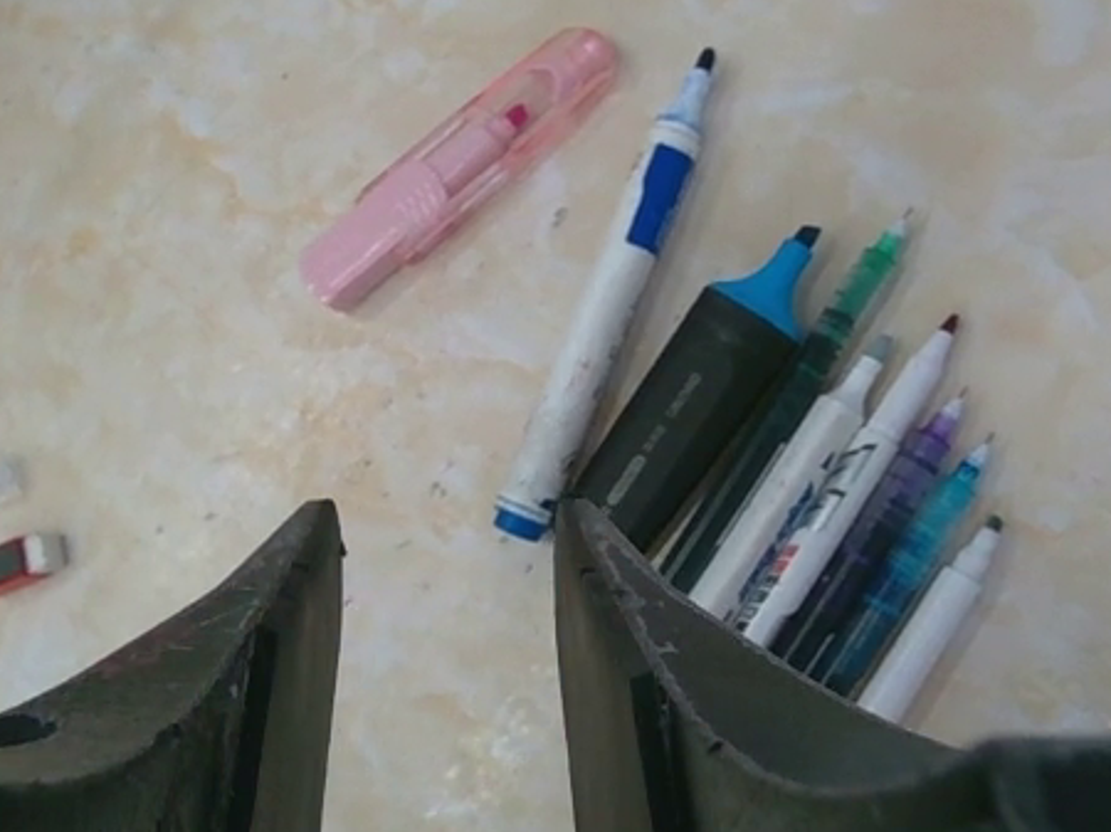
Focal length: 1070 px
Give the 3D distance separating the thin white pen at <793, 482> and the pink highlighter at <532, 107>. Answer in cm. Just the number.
12.7
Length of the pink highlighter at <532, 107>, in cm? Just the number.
10.9
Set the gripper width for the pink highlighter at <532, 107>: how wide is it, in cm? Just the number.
2.6
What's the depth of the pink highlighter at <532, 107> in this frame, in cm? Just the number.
30.2
